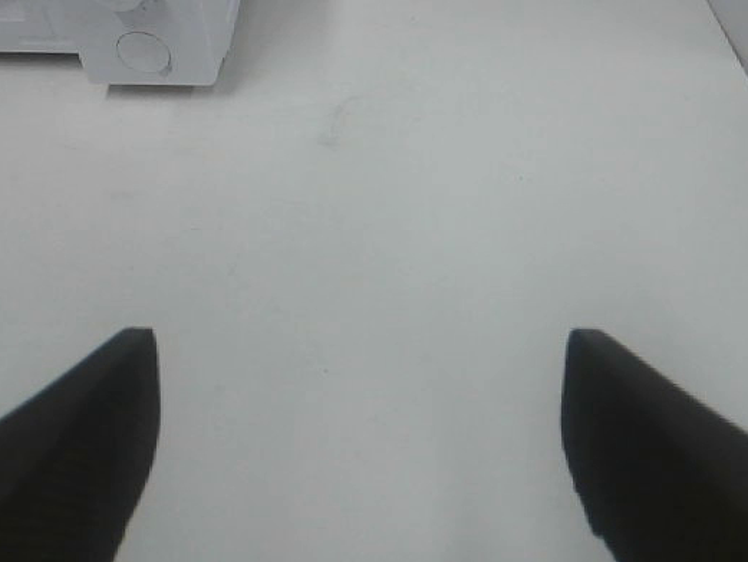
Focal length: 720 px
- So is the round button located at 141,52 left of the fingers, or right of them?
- Left
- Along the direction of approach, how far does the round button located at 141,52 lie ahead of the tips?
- About 400 millimetres
